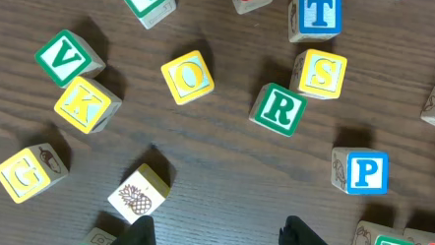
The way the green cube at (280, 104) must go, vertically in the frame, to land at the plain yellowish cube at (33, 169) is down.
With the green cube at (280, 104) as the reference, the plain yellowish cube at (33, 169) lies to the left in the picture.
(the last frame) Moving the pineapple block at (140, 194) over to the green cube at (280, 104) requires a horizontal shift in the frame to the right.
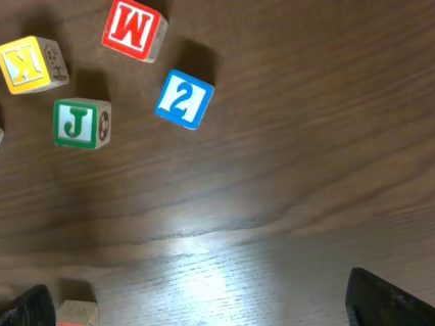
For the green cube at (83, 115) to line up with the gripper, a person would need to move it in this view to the right.
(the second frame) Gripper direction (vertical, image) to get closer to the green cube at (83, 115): up.
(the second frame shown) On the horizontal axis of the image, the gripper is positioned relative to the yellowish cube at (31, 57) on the right.
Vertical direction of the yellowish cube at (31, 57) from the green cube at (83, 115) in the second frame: up
